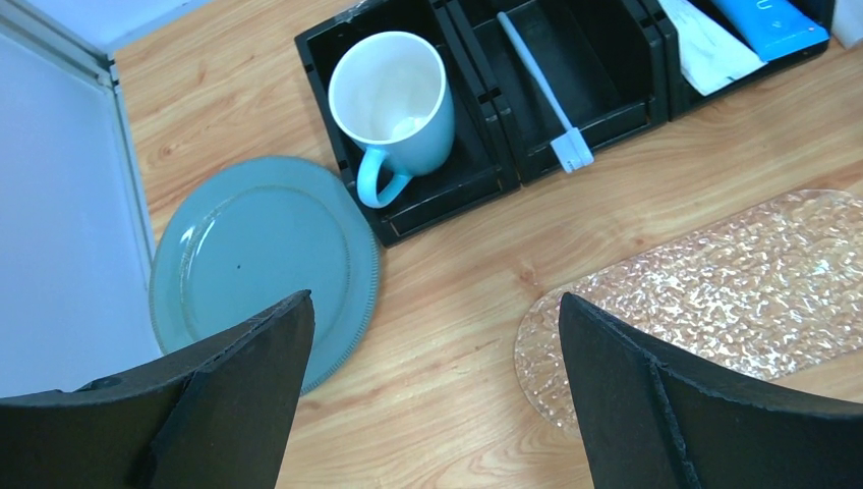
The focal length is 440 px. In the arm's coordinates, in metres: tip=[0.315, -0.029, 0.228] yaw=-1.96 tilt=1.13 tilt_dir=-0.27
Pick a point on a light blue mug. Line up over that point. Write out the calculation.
Light blue mug: pixel (392, 97)
Where the gripper would land: (498, 331)
Offset right in the picture ≈ -0.076 m
Offset up in the picture ≈ 0.184 m
Picture right, in the arm's axes = (cos(yaw), sin(yaw)) = (cos(-1.96), sin(-1.96)) = (-0.379, -0.925)
Picture up, in the arm's axes = (-sin(yaw), cos(yaw)) = (0.925, -0.379)
Move = offset right · picture right + offset up · picture up = -0.076 · (-0.379, -0.925) + 0.184 · (0.925, -0.379) = (0.199, 0.001) m
New position = tip + move = (0.315, -0.029) + (0.199, 0.001) = (0.514, -0.028) m
Length of the move = √(0.199² + 0.001²) = 0.199 m
Lined up before moving (within 0.02 m)? 0.199 ≥ 0.02, so no
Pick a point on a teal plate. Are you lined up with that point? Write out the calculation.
Teal plate: pixel (265, 260)
Where the gripper would land: (498, 331)
Offset right in the picture ≈ -0.208 m
Offset up in the picture ≈ 0.063 m
Picture right, in the arm's axes = (cos(yaw), sin(yaw)) = (cos(-1.96), sin(-1.96)) = (-0.379, -0.925)
Picture up, in the arm's axes = (-sin(yaw), cos(yaw)) = (0.925, -0.379)
Move = offset right · picture right + offset up · picture up = -0.208 · (-0.379, -0.925) + 0.063 · (0.925, -0.379) = (0.137, 0.169) m
New position = tip + move = (0.315, -0.029) + (0.137, 0.169) = (0.452, 0.140) m
Length of the move = √(0.137² + 0.169²) = 0.218 m
Lined up (within 0.02 m)? 0.218 ≥ 0.02, so no
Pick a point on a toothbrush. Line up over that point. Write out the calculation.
Toothbrush: pixel (572, 150)
Where the gripper would land: (498, 331)
Offset right in the picture ≈ 0.061 m
Offset up in the picture ≈ 0.125 m
Picture right, in the arm's axes = (cos(yaw), sin(yaw)) = (cos(-1.96), sin(-1.96)) = (-0.379, -0.925)
Picture up, in the arm's axes = (-sin(yaw), cos(yaw)) = (0.925, -0.379)
Move = offset right · picture right + offset up · picture up = 0.061 · (-0.379, -0.925) + 0.125 · (0.925, -0.379) = (0.093, -0.104) m
New position = tip + move = (0.315, -0.029) + (0.093, -0.104) = (0.408, -0.133) m
Length of the move = √(0.093² + (-0.104)²) = 0.140 m
Lined up before moving (within 0.02 m)? 0.140 ≥ 0.02, so no
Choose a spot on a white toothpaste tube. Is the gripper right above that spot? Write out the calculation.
White toothpaste tube: pixel (712, 52)
Where the gripper would land: (498, 331)
Offset right in the picture ≈ 0.165 m
Offset up in the picture ≈ 0.196 m
Picture right, in the arm's axes = (cos(yaw), sin(yaw)) = (cos(-1.96), sin(-1.96)) = (-0.379, -0.925)
Picture up, in the arm's axes = (-sin(yaw), cos(yaw)) = (0.925, -0.379)
Move = offset right · picture right + offset up · picture up = 0.165 · (-0.379, -0.925) + 0.196 · (0.925, -0.379) = (0.119, -0.227) m
New position = tip + move = (0.315, -0.029) + (0.119, -0.227) = (0.434, -0.256) m
Length of the move = √(0.119² + (-0.227)²) = 0.256 m
Lined up (within 0.02 m)? 0.256 ≥ 0.02, so no
